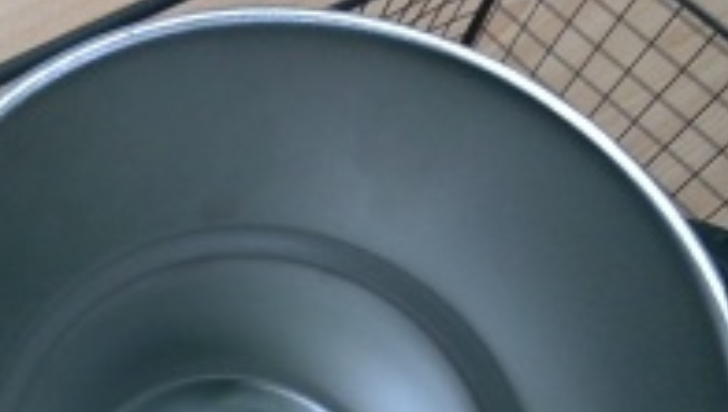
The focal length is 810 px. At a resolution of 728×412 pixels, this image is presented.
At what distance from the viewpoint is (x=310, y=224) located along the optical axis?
0.337ft

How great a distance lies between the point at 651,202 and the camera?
8.3cm

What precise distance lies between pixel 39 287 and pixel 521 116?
0.055m

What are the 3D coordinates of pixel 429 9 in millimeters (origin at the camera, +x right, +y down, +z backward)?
(25, -80, -343)

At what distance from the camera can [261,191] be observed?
3.89 inches

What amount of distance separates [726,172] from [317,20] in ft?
0.968

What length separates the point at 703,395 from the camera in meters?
0.077

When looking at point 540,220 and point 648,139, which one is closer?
point 540,220

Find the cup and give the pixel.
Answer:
(295, 380)

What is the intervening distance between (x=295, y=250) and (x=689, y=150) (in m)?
0.274

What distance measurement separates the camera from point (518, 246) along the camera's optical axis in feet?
0.311

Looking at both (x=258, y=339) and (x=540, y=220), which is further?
(x=258, y=339)

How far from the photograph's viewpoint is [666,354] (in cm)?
8.2

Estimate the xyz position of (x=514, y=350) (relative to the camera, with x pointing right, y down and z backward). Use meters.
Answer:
(0.017, 0.017, -0.099)

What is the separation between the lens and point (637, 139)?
0.339m

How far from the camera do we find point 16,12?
0.295 meters

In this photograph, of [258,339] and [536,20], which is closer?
[258,339]
